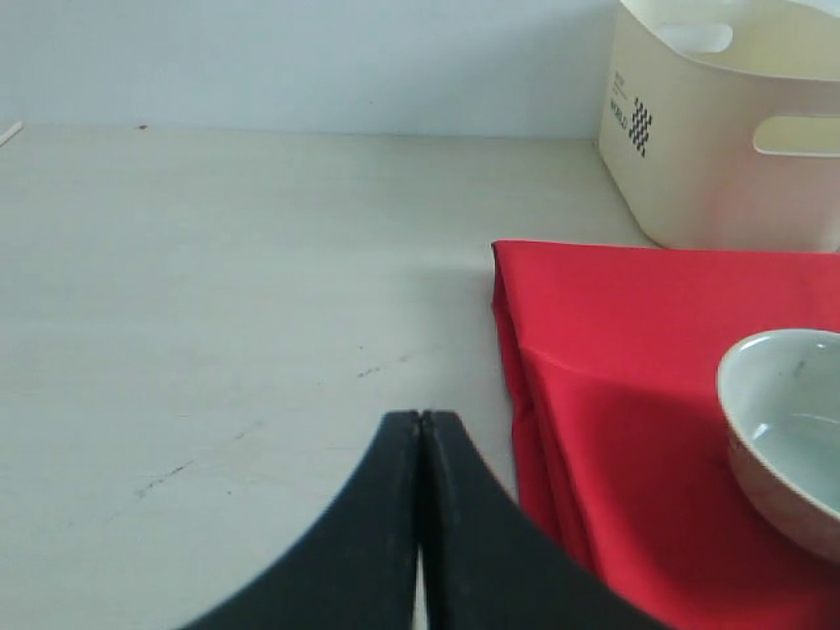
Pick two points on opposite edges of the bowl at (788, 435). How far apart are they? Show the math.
Actual size: about 8.9 cm
Edges: (778, 330), (778, 529)
Apparent size = 529 - 330 = 199 px
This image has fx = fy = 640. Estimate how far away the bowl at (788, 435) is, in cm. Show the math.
Distance = focal length * actual size / apparent size = 640 * 8.9 / 199 = 28.6 cm
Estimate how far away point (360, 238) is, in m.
0.483
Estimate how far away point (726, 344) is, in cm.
35.3
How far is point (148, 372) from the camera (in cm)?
36.1
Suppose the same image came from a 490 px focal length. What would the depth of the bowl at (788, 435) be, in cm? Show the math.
Distance = focal length * actual size / apparent size = 490 * 8.9 / 199 = 21.9 cm
